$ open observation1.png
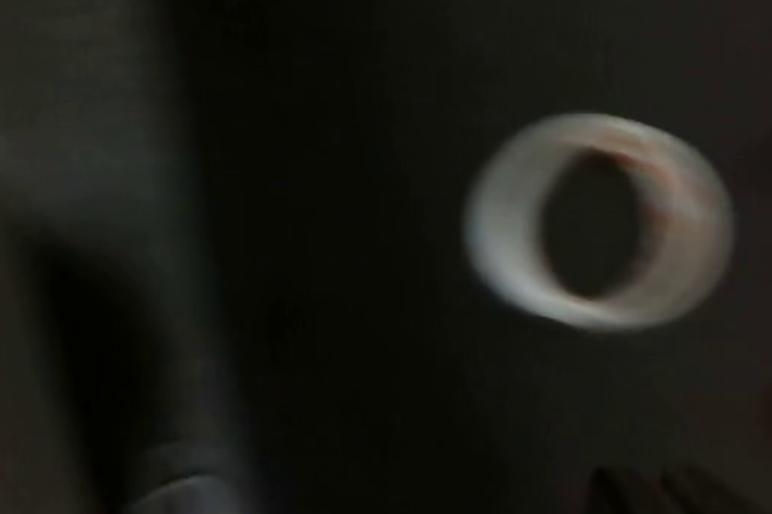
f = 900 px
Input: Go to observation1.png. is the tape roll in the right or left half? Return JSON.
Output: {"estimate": "right"}
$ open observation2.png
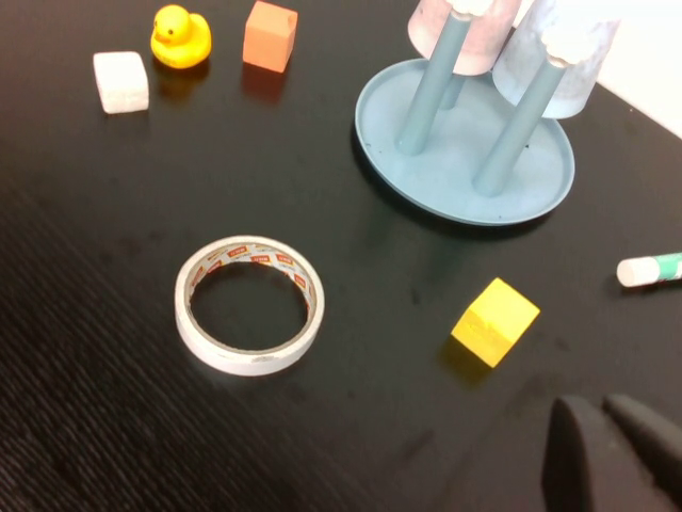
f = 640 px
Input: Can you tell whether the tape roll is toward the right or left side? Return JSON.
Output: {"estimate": "left"}
